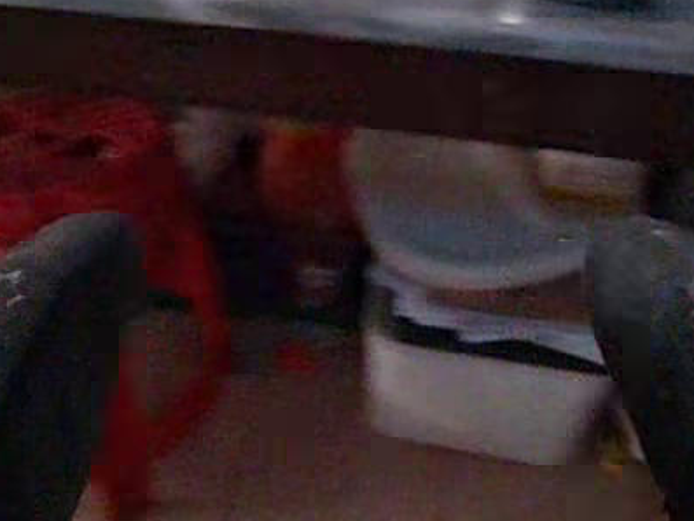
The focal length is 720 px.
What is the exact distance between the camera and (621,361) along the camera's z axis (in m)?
0.091

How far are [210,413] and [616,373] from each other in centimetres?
100.1

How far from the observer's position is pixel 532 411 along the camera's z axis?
0.945 m

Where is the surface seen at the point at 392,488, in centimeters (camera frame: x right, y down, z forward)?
(6.0, 30.2, 97.7)

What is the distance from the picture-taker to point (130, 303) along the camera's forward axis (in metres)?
0.095

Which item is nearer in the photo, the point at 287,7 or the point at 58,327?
the point at 58,327

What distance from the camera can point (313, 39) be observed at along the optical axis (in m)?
0.424

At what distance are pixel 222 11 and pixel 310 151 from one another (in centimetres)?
58.1

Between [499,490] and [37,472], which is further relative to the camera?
[499,490]

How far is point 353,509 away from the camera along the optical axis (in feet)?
3.124

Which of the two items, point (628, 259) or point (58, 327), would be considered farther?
point (628, 259)

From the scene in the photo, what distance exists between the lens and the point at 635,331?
88 mm

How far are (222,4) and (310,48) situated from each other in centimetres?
5.9

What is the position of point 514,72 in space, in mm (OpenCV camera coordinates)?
(99, -112, 421)

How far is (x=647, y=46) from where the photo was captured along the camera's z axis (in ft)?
1.318

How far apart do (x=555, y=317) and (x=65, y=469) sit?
0.835 m

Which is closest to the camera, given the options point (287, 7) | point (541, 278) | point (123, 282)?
point (123, 282)

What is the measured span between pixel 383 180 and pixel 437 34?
21.75 inches

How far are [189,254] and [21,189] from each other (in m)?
0.243

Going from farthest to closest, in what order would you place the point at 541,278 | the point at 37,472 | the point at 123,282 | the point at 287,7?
the point at 541,278, the point at 287,7, the point at 123,282, the point at 37,472

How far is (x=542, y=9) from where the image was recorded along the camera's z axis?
435 mm

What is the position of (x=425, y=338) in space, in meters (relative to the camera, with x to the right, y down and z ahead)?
(0.097, 0.095, 0.901)

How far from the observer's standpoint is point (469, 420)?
98.4 centimetres
